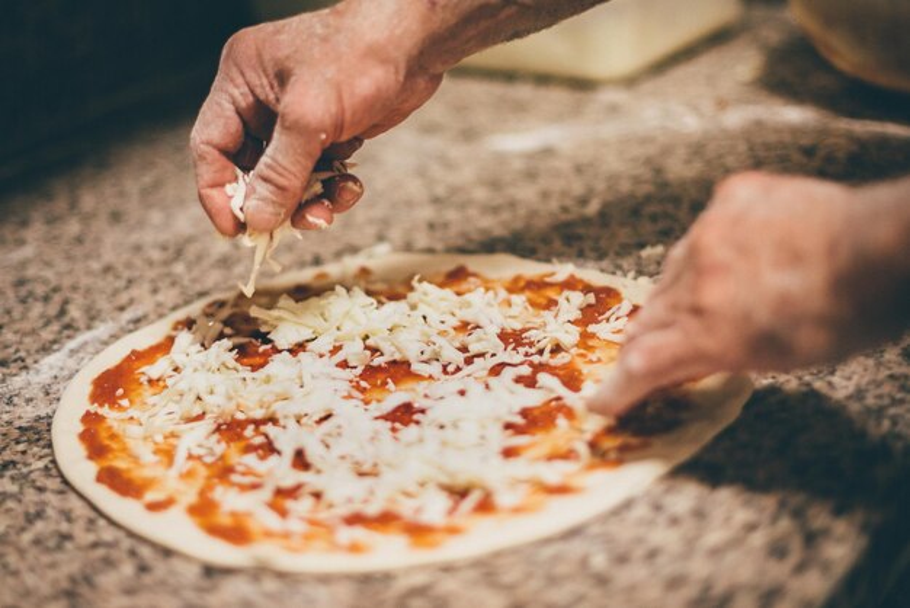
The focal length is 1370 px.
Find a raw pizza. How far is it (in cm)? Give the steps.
Position in the image: (372, 418)
Edges: (58, 441), (745, 383)
Size in pixels = √((745 - 58)² + (441 - 383)²) = 689 px
Actual size ≈ 33.1 cm
Distance from the camera = focal length × actual size / size in pixels = 1370 × 33.1 / 689 = 65.8 cm
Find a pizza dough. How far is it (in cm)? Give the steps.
Position in the image: (390, 556)
Edges: (58, 463), (739, 410)
Size in pixels = √((739 - 58)² + (463 - 410)²) = 683 px
Actual size ≈ 30.5 cm
Distance from the camera = focal length × actual size / size in pixels = 1370 × 30.5 / 683 = 61.2 cm
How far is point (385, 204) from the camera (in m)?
0.949
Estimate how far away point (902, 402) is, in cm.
65.8
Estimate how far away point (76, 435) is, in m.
0.675
